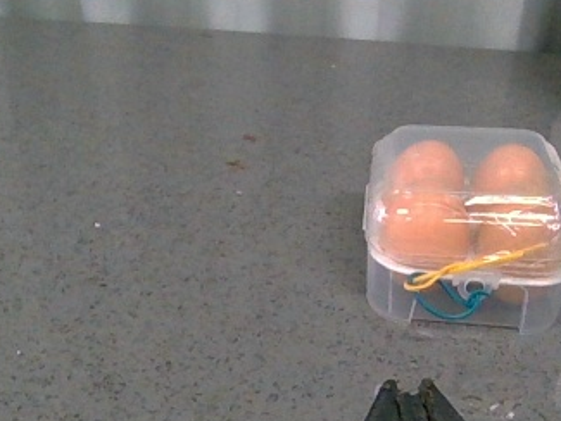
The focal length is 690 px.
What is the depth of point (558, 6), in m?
0.717
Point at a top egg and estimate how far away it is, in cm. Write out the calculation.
Location: (427, 164)
Edges: (392, 165), (461, 165)
Span in pixels = 461 - 392 = 69 px
True span ~ 3.5 cm
Distance = focal length * true span / span in pixels = 690 * 3.5 / 69 = 35.0 cm
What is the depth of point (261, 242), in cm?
38.8
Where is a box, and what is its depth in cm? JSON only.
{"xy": [472, 211], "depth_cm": 31.0}
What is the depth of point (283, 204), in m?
0.427
